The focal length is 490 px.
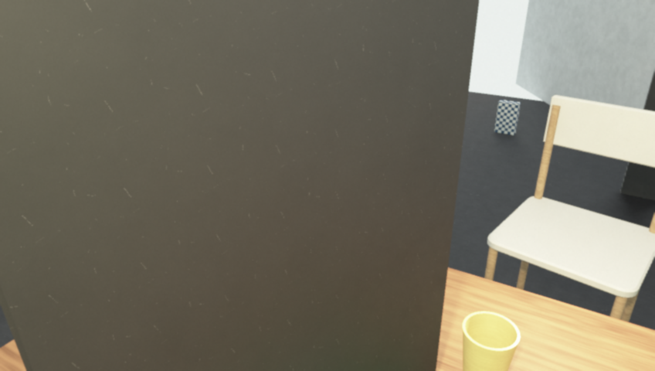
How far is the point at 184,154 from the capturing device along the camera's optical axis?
307 mm

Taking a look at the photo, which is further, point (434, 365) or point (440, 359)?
point (440, 359)

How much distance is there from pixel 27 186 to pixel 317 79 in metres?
0.19

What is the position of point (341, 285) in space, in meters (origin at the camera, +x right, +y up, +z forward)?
(0.012, -0.091, 0.447)

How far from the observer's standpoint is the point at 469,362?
0.61 meters

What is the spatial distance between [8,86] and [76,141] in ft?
0.14

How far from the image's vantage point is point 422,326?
564mm

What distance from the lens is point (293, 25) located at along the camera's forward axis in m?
0.32

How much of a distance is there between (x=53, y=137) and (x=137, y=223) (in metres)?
0.07

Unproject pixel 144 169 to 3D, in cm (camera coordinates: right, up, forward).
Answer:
(-11.0, 1.0, 29.4)

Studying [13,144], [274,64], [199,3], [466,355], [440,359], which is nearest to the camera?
[13,144]

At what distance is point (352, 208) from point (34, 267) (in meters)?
0.24

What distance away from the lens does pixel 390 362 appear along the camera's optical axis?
0.55 m

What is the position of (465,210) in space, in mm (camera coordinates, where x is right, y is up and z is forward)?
(760, -138, 2701)

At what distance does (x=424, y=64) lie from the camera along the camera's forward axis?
413mm

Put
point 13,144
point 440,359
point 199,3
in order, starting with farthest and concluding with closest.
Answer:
1. point 440,359
2. point 199,3
3. point 13,144

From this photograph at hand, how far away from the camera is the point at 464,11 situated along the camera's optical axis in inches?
16.55

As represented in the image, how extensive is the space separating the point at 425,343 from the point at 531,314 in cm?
27.8

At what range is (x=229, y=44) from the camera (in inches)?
11.80

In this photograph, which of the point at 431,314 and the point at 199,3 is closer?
the point at 199,3

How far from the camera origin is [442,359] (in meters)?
0.69

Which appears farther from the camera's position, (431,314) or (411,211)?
(431,314)

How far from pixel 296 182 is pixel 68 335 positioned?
0.590 ft
